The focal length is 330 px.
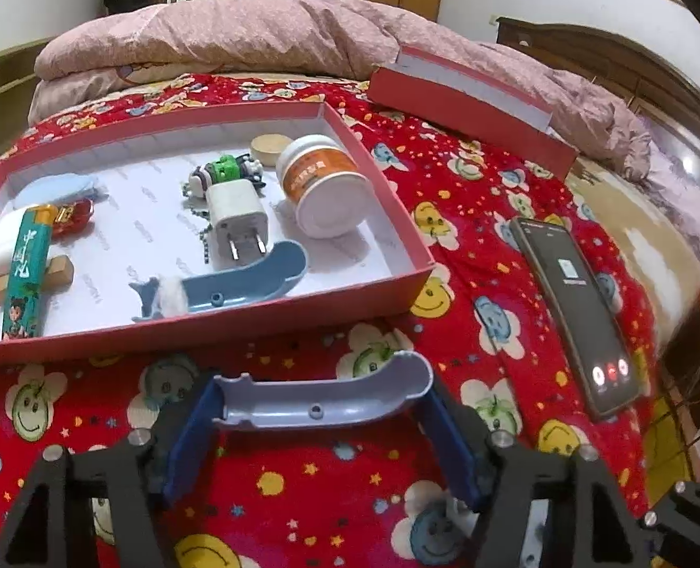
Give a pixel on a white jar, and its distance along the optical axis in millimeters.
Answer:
[327,187], 141 millimeters

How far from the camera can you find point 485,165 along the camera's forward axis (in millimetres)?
302

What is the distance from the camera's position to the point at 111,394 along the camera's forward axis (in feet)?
0.320

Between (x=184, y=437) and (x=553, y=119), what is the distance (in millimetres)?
809

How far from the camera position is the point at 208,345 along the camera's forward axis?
0.121m

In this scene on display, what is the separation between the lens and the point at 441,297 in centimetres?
16.1

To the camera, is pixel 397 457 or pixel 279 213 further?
pixel 279 213

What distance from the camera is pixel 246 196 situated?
0.141 metres

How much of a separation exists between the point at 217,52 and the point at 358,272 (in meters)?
0.629

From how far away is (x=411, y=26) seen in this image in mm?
578

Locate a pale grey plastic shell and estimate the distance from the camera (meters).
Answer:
[327, 392], 0.111 meters

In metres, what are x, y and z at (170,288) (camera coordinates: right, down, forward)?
(-0.072, 0.002, 0.116)

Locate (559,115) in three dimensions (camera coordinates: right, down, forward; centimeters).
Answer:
(48.4, -37.8, 54.3)

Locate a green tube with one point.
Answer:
[27, 277]

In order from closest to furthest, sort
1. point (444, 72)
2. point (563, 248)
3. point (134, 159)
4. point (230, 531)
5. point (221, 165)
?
point (230, 531) → point (221, 165) → point (134, 159) → point (563, 248) → point (444, 72)

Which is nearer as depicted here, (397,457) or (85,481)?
(85,481)

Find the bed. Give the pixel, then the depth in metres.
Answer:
[279, 508], 0.090 metres

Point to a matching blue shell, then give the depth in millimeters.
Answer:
(232, 287), 131 millimeters

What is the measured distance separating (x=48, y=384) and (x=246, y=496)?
100 mm

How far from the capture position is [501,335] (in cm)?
15.0

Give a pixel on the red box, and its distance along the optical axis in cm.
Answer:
(174,345), 10.9 cm

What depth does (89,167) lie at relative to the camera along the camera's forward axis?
0.175 metres

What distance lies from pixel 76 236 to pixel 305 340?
0.150 meters
